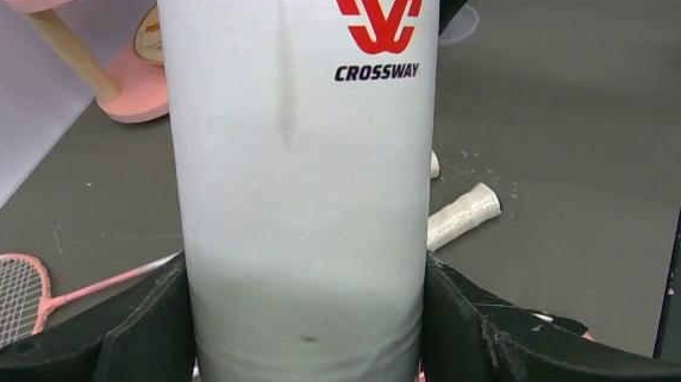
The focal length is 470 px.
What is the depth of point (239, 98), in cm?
8.6
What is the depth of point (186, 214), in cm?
10.4
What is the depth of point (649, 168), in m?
0.372
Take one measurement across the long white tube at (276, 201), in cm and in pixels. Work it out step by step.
Real size ≈ 5.5 cm
Edges: (180, 201), (428, 201)
Size in pixels = 428 - 180 = 248 px
